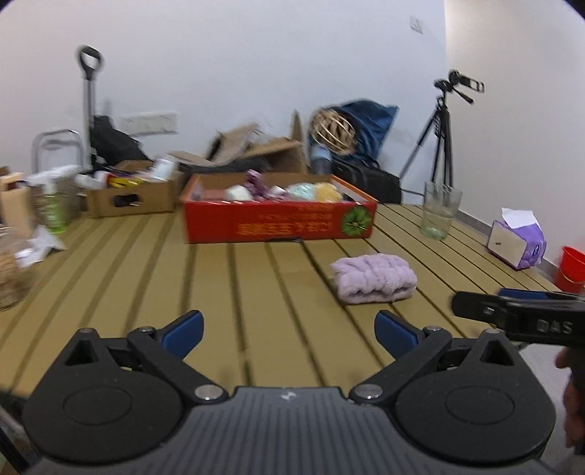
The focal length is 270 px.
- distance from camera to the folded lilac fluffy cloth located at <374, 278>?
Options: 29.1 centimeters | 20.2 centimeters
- 29.1 centimeters
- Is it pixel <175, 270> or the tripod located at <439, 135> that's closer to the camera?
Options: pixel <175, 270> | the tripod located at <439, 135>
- pixel <175, 270>
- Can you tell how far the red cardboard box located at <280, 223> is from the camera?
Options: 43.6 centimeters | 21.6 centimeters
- 43.6 centimeters
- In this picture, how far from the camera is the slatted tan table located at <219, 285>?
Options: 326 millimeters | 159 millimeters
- 326 millimeters
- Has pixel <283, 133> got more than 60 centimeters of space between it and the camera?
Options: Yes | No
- Yes
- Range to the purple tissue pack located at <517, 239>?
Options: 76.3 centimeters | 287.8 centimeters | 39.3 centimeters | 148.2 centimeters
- 39.3 centimeters
